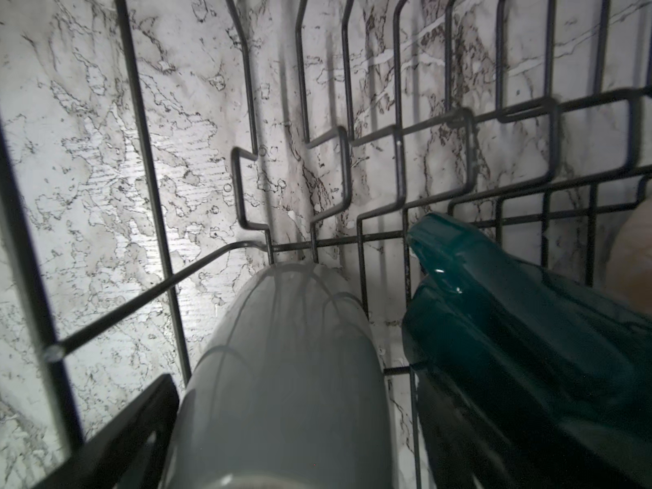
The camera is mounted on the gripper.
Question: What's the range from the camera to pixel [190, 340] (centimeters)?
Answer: 18.3 centimeters

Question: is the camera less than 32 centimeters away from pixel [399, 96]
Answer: Yes

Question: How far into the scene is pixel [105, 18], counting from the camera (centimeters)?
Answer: 14.5 centimeters

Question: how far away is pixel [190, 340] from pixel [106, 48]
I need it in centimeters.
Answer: 18.0 centimeters

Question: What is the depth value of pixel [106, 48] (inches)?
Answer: 5.8 inches

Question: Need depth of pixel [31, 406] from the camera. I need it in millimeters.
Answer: 179 millimeters

